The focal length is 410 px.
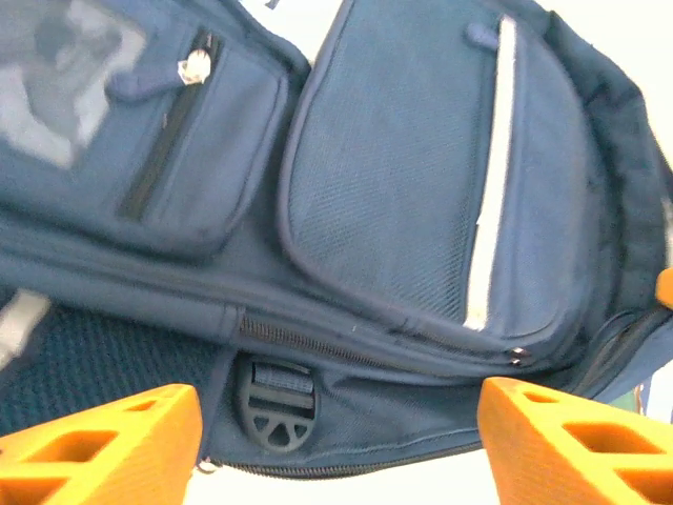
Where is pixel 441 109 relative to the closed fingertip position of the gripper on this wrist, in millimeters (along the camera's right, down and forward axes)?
(60, -116, 143)

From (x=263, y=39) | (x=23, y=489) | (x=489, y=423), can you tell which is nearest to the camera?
(x=23, y=489)

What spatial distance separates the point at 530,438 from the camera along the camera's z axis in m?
0.071

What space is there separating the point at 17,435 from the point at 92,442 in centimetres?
1.2

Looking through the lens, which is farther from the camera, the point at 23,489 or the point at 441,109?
the point at 441,109

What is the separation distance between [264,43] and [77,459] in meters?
0.195

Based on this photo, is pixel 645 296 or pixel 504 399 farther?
pixel 645 296

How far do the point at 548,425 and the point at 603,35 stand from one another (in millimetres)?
612

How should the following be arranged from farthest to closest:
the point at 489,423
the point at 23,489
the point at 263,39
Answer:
1. the point at 263,39
2. the point at 489,423
3. the point at 23,489

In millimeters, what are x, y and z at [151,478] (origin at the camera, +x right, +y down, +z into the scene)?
(-32, 40, 73)

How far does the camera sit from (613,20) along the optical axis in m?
0.539

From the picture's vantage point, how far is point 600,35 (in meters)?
0.505

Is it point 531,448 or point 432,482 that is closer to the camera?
point 531,448

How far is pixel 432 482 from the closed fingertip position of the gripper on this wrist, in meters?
0.167

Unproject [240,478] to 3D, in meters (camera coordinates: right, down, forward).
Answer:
(-0.042, 0.101, 0.183)

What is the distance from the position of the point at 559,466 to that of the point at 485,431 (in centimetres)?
3.1

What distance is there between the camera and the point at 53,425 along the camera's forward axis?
0.073m

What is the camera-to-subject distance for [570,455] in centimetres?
6.1

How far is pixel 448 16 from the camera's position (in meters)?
0.267

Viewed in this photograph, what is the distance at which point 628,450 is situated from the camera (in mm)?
68

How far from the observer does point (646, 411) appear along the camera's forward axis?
0.306m

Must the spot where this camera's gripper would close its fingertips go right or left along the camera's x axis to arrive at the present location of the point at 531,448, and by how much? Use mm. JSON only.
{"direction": "right", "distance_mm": 33}

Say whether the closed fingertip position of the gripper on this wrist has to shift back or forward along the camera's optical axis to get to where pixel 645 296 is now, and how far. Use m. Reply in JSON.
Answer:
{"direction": "forward", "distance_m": 0.130}

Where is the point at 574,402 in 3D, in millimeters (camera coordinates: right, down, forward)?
(46, 28, 77)

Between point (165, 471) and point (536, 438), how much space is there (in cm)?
6.8

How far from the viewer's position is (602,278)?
24.1cm

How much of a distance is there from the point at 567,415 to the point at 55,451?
8.9 centimetres
